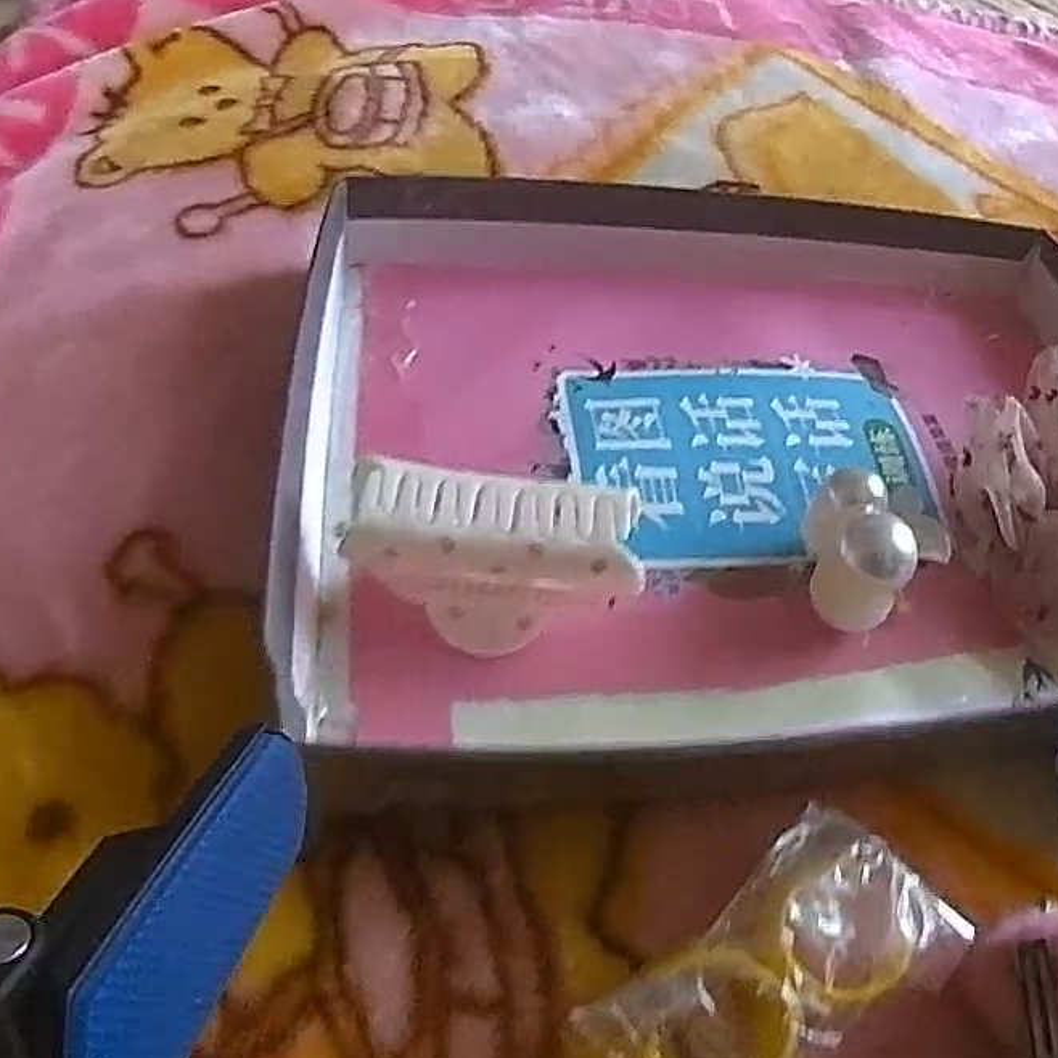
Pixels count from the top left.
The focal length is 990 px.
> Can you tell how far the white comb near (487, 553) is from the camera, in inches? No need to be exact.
It's roughly 9 in from the lens.
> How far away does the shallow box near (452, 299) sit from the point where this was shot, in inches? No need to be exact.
About 14 in.
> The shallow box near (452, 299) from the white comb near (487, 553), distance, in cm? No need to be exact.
My estimate is 15 cm.
